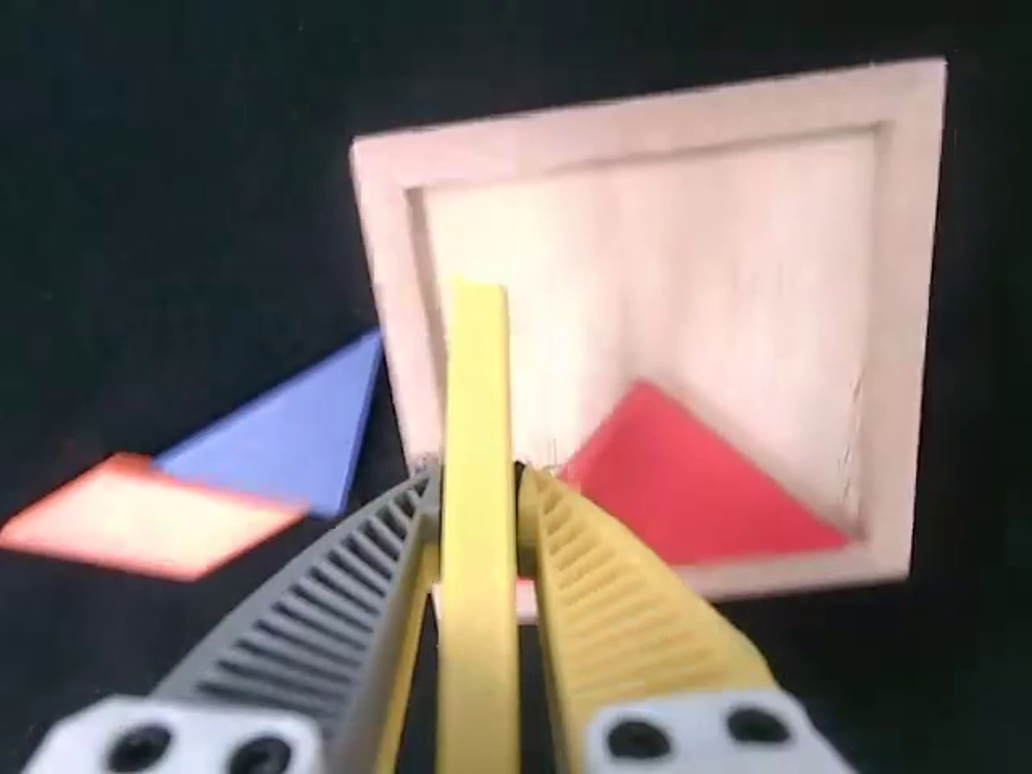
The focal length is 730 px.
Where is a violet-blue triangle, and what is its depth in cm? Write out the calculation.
Location: (299, 437)
Opposite edges: (265, 394), (335, 514)
Span in the image = sqrt((335 - 265)^2 + (514 - 394)^2) = 139 px
Actual span ≈ 3.4 cm
Depth = focal length * actual span / span in the image = 730 * 3.4 / 139 = 17.9 cm
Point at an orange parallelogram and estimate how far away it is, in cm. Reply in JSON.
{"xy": [137, 516], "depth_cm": 18.4}
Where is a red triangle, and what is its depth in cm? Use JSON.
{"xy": [678, 492], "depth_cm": 17.8}
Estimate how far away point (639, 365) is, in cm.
17.0
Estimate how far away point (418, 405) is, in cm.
17.4
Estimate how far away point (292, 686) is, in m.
0.081
